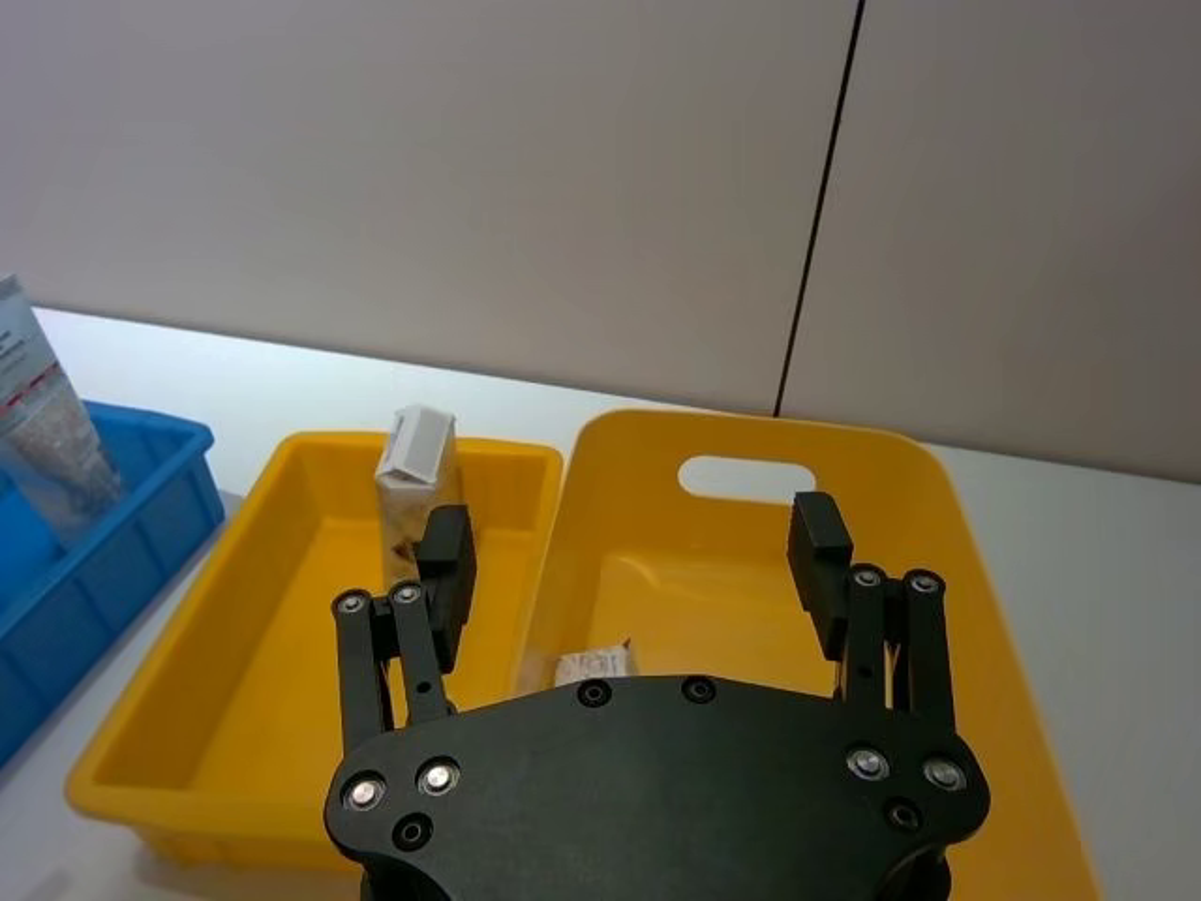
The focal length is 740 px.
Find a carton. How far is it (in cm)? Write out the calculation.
Pixel: (597, 663)
Edges: (556, 668), (630, 658)
Size in pixels = sqrt((630 - 556)^2 + (668 - 658)^2) = 75 px
Actual size: about 3.6 cm
Depth = focal length * actual size / size in pixels = 740 * 3.6 / 75 = 35.5 cm
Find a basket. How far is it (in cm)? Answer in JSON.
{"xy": [882, 505], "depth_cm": 44.2}
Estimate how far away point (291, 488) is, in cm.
46.6
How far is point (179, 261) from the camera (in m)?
0.666
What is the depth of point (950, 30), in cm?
43.4
